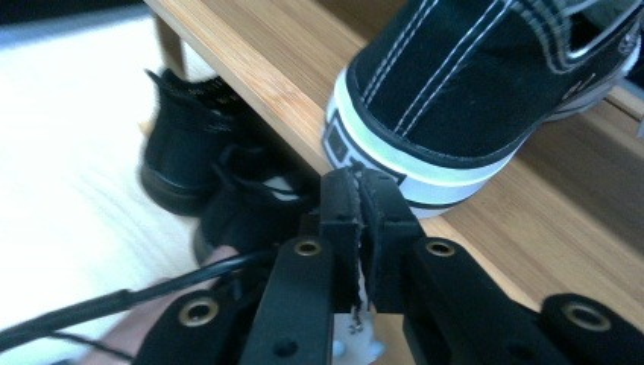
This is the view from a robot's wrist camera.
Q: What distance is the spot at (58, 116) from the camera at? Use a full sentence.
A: The depth of the spot at (58, 116) is 33.6 centimetres.
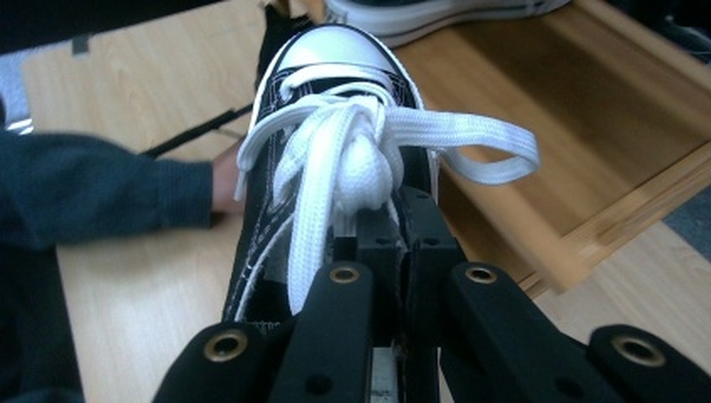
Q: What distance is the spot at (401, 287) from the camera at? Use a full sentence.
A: The depth of the spot at (401, 287) is 8.3 centimetres.
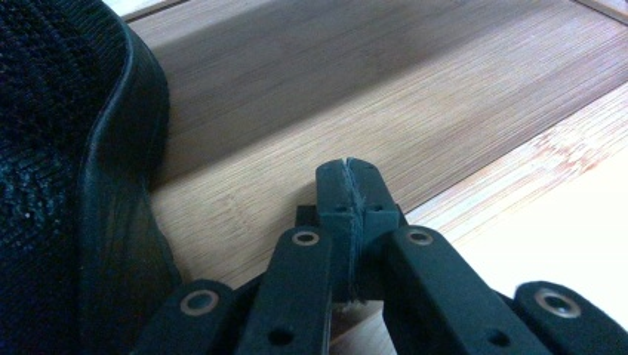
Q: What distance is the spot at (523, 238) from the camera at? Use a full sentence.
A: The depth of the spot at (523, 238) is 10.6 centimetres.
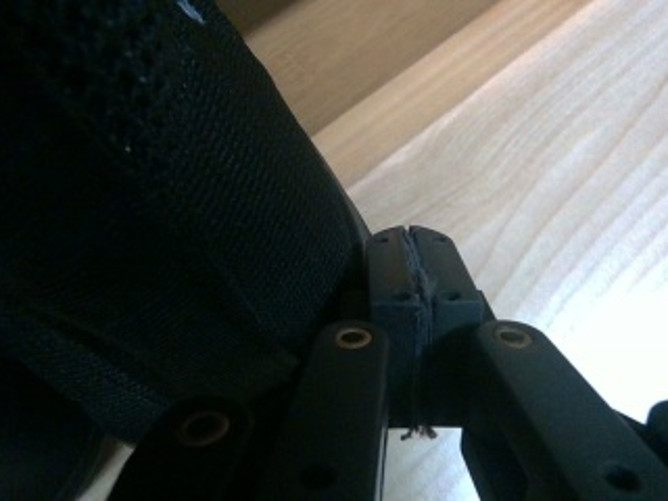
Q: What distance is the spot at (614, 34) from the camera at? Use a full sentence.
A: The depth of the spot at (614, 34) is 17.9 centimetres.
